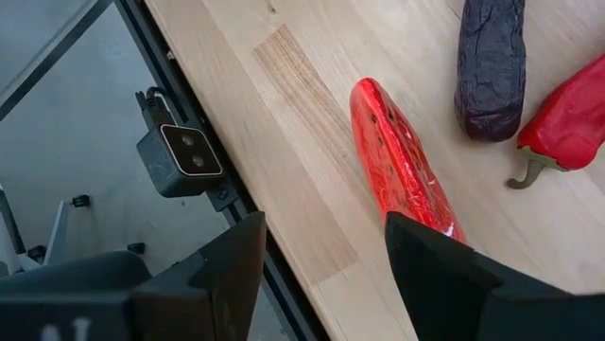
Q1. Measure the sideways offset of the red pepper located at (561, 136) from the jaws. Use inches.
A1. It's 4.8 inches to the right.

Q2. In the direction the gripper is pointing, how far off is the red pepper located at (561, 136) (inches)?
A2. 2.2 inches from the fingertips.

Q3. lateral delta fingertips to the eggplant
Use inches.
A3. My estimate is 3.6 inches to the right.

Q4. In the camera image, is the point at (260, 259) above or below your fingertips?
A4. In the camera image, the point at (260, 259) is below the fingertips.

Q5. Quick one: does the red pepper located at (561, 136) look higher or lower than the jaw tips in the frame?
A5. The red pepper located at (561, 136) is higher in the frame.

